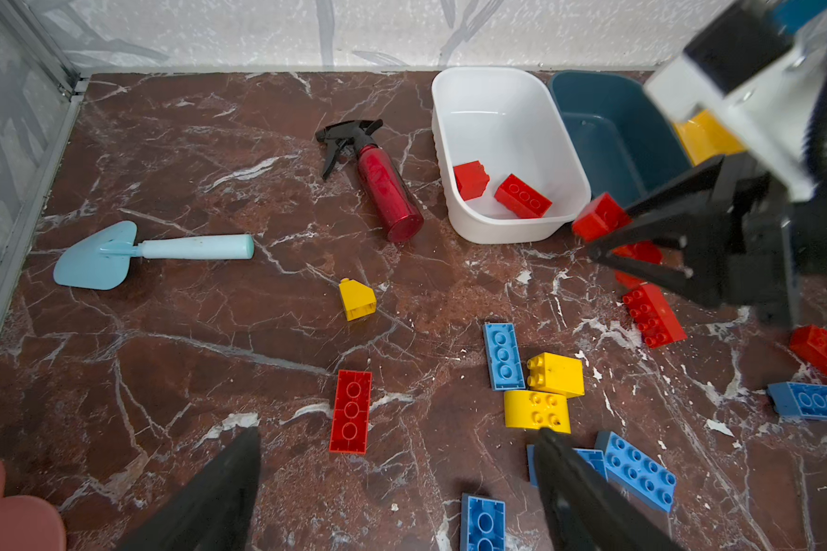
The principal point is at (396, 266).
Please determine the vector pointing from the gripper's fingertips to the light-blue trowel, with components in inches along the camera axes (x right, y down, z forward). [-10.1, -2.6, 8.9]
